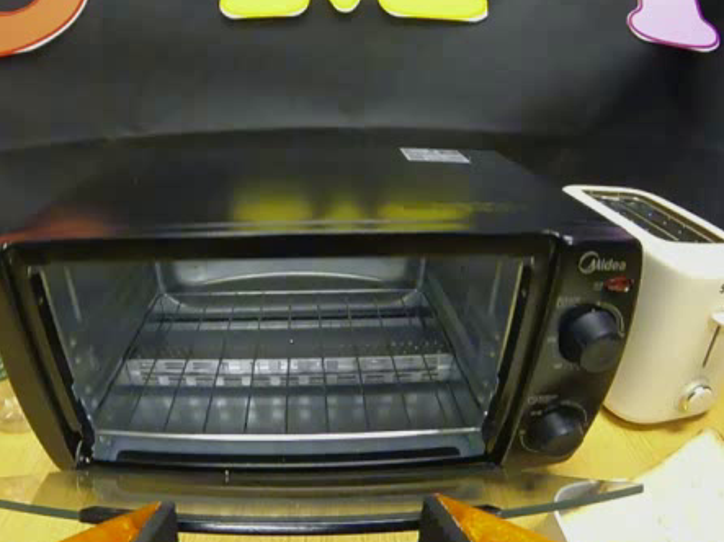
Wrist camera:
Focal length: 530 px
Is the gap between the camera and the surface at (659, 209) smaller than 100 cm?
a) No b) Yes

b) Yes

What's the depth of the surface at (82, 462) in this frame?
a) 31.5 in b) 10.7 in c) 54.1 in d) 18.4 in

b) 10.7 in

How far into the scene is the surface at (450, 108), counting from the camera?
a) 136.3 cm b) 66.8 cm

b) 66.8 cm

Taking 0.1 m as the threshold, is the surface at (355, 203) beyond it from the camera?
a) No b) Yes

b) Yes

